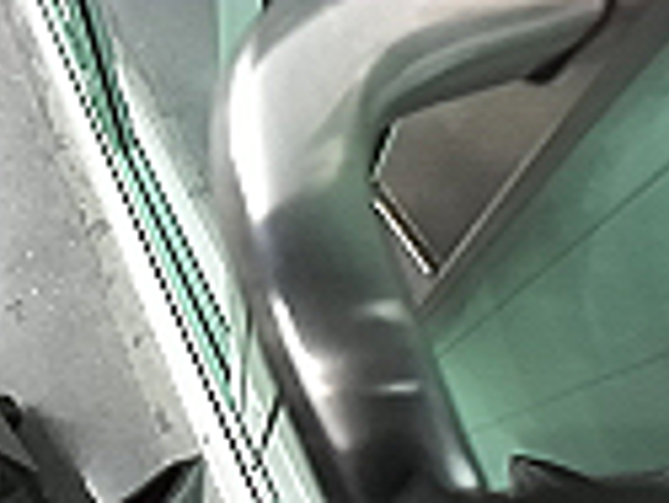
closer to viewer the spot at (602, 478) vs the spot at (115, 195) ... spot at (602, 478)
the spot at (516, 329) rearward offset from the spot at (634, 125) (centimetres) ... 5.5
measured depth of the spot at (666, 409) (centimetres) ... 13.1
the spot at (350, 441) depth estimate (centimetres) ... 8.1
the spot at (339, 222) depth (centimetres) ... 7.7
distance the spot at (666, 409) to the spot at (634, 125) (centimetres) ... 7.6
